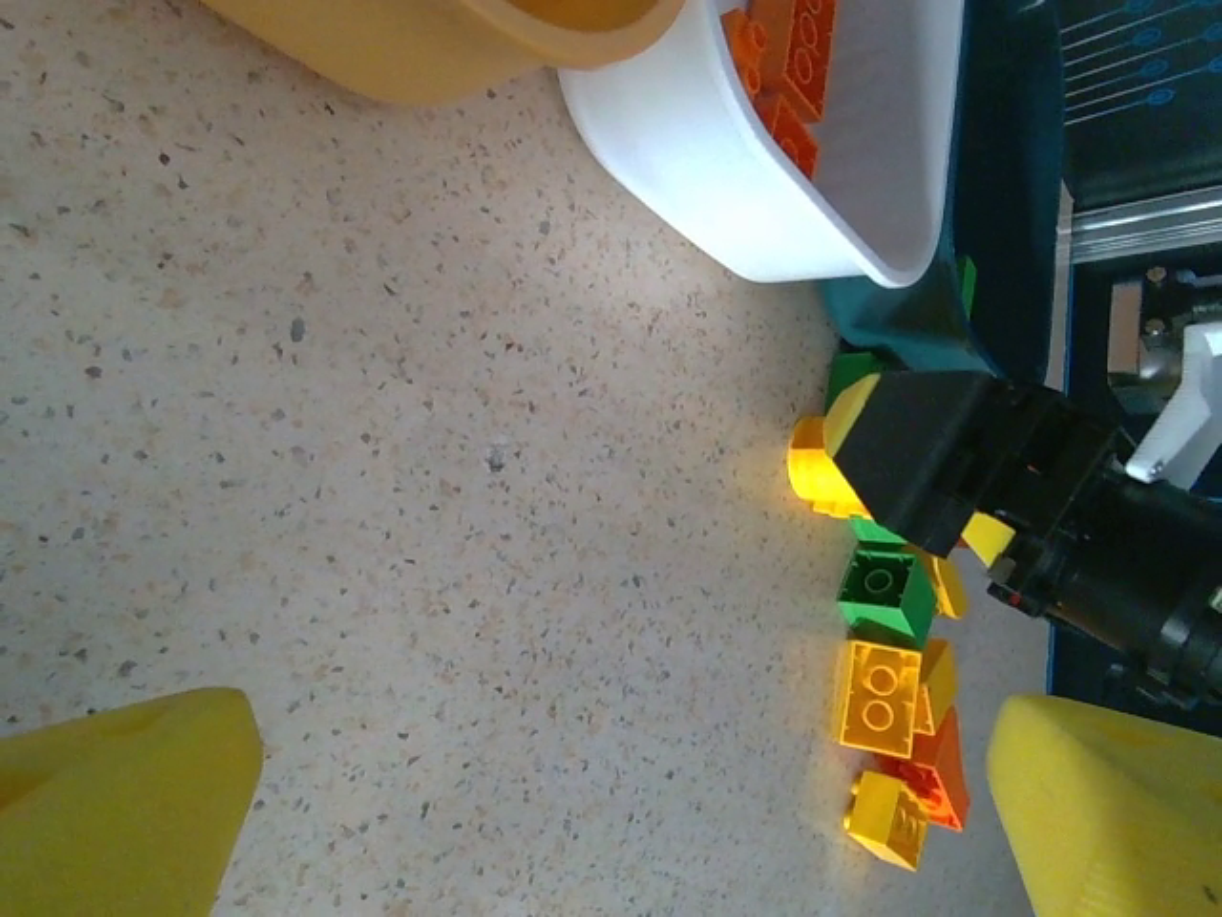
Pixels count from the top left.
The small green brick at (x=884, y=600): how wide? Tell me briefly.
The real width of the small green brick at (x=884, y=600) is roughly 4.6 cm.
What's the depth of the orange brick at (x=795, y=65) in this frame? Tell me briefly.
The depth of the orange brick at (x=795, y=65) is 28.5 cm.
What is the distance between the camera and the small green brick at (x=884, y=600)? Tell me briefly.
Measured from the camera, the small green brick at (x=884, y=600) is 35.4 cm away.
